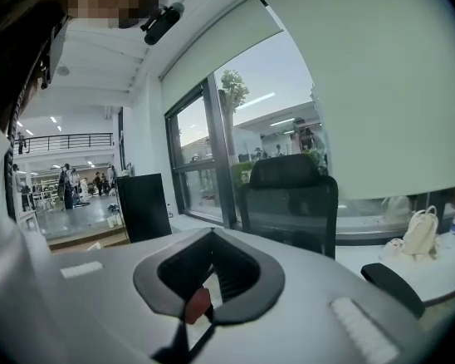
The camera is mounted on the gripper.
What distance is the surface at (321, 133) from the camera at?
around 62.9 centimetres
depth of the surface at (124, 217)
around 80.9 centimetres
Let me know the depth of the surface at (308, 127).
around 67.2 centimetres
What is the depth value of the surface at (283, 86)?
around 66.6 centimetres
I want to know how far the surface at (246, 195) is from the camera.
around 70.3 centimetres
How far is the surface at (222, 123) from where the picture was taken?
around 106.1 centimetres
Give me the direct distance from the surface at (321, 133) to the surface at (137, 174).
around 276.3 centimetres
How far does the surface at (283, 86) sit from the surface at (222, 123)?
around 59.1 centimetres
